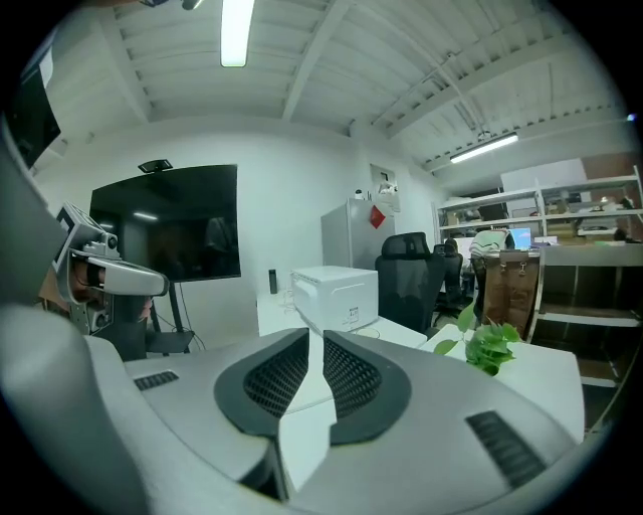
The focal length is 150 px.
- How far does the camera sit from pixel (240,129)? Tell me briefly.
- From the viewpoint of this photo, pixel (240,129) is 1.3 m away.
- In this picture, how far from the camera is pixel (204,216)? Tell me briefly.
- In camera coordinates, pixel (204,216) has a depth of 0.8 m.
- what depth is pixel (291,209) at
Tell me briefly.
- From the lens, pixel (291,209) is about 1.5 m away.
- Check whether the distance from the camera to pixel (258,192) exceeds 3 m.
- no
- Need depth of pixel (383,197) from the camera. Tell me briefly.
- From the lens, pixel (383,197) is about 1.7 m away.
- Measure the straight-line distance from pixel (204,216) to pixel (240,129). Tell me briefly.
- The segment joining pixel (204,216) and pixel (240,129) has a length of 1.3 m.
